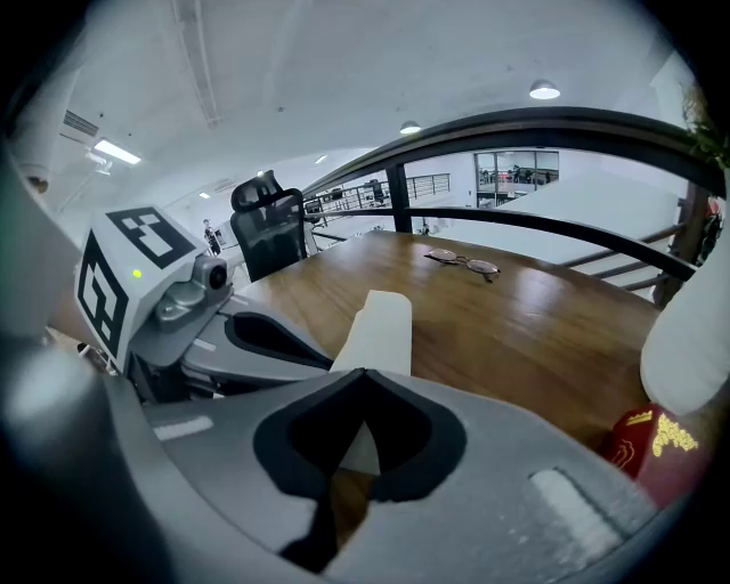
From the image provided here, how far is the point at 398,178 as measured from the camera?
52.9 centimetres

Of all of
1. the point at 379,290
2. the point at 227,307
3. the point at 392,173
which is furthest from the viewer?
the point at 392,173

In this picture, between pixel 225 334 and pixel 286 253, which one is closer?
pixel 225 334

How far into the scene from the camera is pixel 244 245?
0.92m

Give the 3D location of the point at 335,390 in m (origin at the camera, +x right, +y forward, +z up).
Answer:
(-0.015, 0.077, -0.052)

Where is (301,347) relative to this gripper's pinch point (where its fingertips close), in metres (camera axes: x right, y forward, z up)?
(-0.043, 0.019, 0.006)

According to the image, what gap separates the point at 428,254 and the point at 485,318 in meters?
0.16

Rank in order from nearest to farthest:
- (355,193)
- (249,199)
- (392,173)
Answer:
1. (392,173)
2. (249,199)
3. (355,193)

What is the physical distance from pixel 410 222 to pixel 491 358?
0.55 m

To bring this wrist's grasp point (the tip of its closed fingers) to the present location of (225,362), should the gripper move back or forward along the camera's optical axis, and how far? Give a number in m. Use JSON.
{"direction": "back", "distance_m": 0.031}

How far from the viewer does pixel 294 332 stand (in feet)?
0.44

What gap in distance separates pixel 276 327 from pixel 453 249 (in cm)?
36.1

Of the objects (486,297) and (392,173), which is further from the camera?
(392,173)

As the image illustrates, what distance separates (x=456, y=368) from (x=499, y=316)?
9.0 cm

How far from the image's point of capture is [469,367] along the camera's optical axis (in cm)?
13.3

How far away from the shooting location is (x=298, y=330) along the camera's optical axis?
0.460ft

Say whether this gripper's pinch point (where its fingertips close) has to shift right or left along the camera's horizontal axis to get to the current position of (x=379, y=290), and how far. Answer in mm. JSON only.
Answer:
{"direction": "right", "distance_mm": 30}

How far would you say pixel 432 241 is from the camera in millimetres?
414

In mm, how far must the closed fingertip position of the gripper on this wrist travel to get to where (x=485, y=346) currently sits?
133

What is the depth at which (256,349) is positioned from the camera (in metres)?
0.09

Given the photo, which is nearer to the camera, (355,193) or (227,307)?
(227,307)

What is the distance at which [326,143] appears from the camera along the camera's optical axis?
11.161ft

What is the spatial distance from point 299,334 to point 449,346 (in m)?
0.14

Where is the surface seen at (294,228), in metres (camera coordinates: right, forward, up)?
(-0.396, 0.899, 0.327)

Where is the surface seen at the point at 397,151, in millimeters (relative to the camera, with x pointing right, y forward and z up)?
(101, 449, 424)

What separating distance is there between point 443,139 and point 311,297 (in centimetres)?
48.4

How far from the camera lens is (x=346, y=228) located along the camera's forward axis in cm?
435.6
